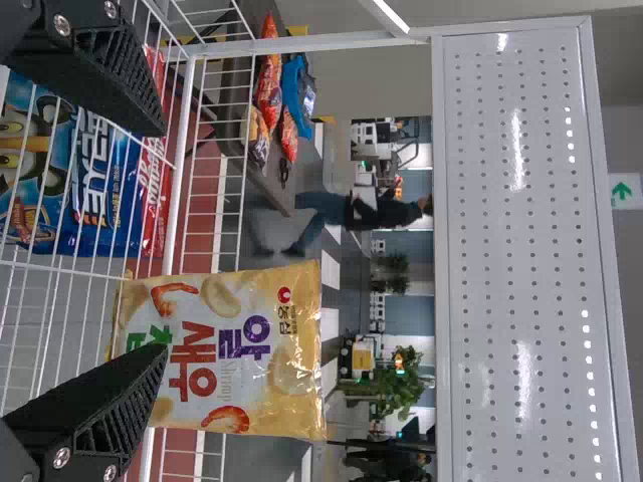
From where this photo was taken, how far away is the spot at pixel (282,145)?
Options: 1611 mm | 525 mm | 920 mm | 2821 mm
1611 mm
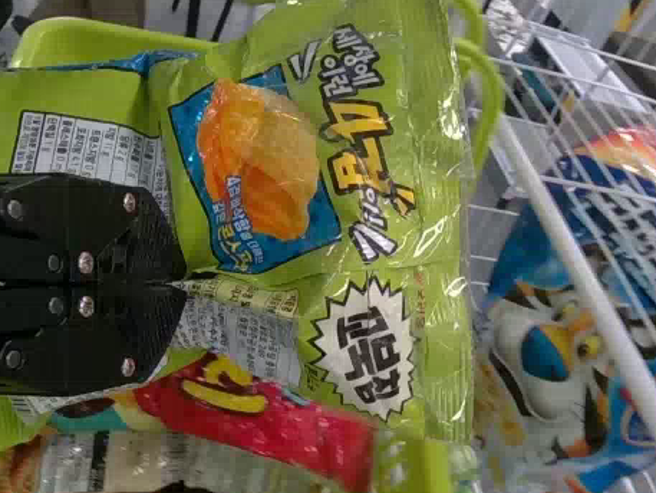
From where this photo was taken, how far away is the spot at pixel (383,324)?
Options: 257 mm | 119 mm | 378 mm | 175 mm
175 mm
